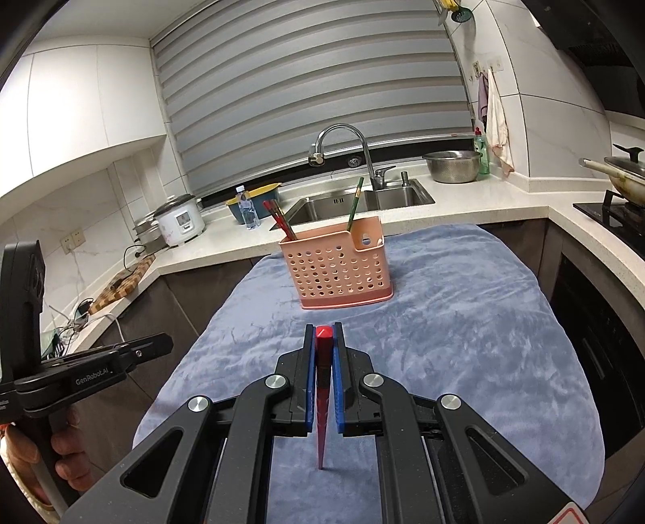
How far do you reckon the spot at pixel 369,112 is from the spot at pixel 500,208?
[A] 201.5 centimeters
[B] 126.0 centimeters
[C] 78.8 centimeters
=> C
distance camera the spot at pixel 246,248
[A] 45.3 centimeters
[B] 79.6 centimeters
=> B
Range to the spot at pixel 458,323?
[A] 34.1 centimeters
[B] 19.8 centimeters
=> A
Tell me the distance from the viewpoint to the spot at pixel 234,275.
[A] 327.2 centimeters
[B] 168.8 centimeters
[C] 87.1 centimeters
=> C
So how far away from us is the spot at pixel 300,358 in this picture?
[A] 24.8 centimeters
[B] 9.8 centimeters
[C] 15.6 centimeters
[D] 39.3 centimeters
=> B
For the log: distance between the spot at pixel 300,358 and the spot at pixel 234,275?
[A] 29.9 centimeters
[B] 50.0 centimeters
[C] 83.6 centimeters
=> C
